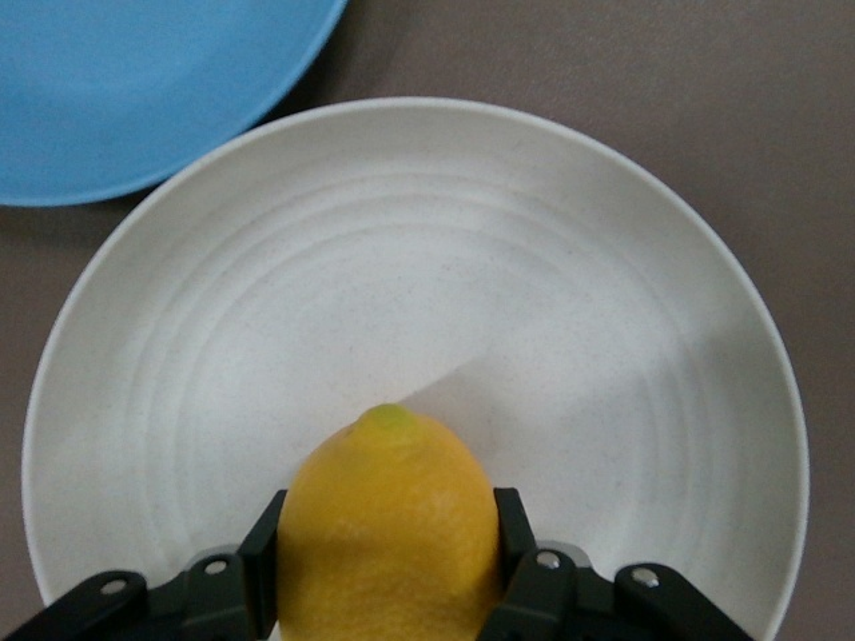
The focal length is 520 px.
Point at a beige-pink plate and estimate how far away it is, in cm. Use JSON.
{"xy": [402, 267], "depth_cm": 16.4}
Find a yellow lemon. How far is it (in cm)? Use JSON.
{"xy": [386, 528], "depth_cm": 11.4}
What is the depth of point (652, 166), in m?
0.163
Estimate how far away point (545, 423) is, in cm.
17.0
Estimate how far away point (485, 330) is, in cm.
16.7
